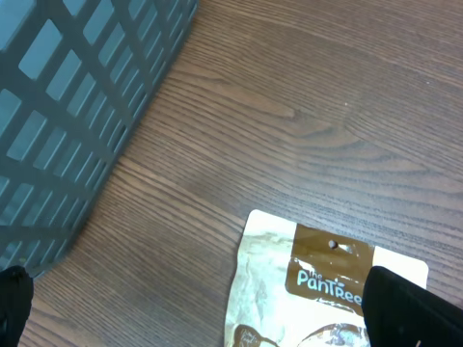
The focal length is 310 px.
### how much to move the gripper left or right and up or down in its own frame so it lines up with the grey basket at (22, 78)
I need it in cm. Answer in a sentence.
Aligning the claw with the grey basket at (22, 78) in gripper coordinates takes 7.5 centimetres left and 5.0 centimetres up.

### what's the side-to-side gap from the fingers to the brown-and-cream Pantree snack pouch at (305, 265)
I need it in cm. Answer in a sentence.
I need to move sideways to line up with the brown-and-cream Pantree snack pouch at (305, 265), and the move is 9.6 centimetres right.

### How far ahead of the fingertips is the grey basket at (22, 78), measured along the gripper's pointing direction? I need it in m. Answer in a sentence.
The approach depth from the fingertips to the grey basket at (22, 78) is about 0.073 metres.

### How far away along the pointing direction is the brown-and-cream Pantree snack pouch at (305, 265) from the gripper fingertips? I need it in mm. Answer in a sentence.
Ignoring sideways offset, the brown-and-cream Pantree snack pouch at (305, 265) is ahead of the fingertips along the tool axis by 133 millimetres.

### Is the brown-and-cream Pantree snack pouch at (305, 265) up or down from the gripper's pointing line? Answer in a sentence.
In gripper coordinates, the vertical direction toward the brown-and-cream Pantree snack pouch at (305, 265) is down.

